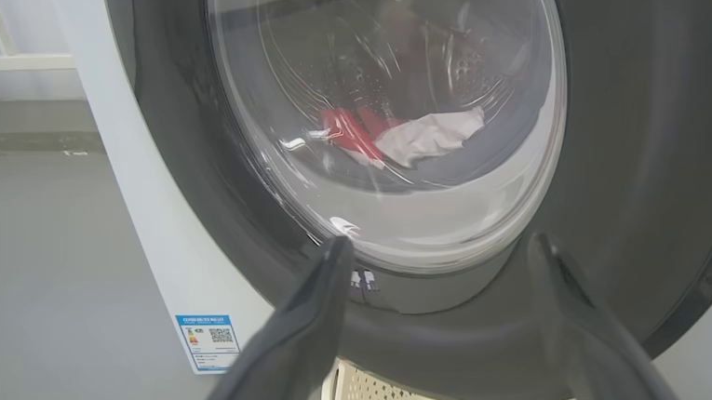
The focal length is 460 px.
Out of the spot at (220, 218) and the spot at (130, 320), the one further from the camera is the spot at (130, 320).
From the lens, the spot at (136, 313) is about 32.1 inches away.
Looking at the spot at (178, 192) and the spot at (689, 366), what sits nearer the lens is the spot at (178, 192).
The spot at (18, 83) sits 53.4 inches from the camera.
Along the camera's viewing axis, the spot at (115, 305) is 33.1 inches out.
Straight-line distance, the spot at (115, 305) to the spot at (136, 313): 2.0 inches.
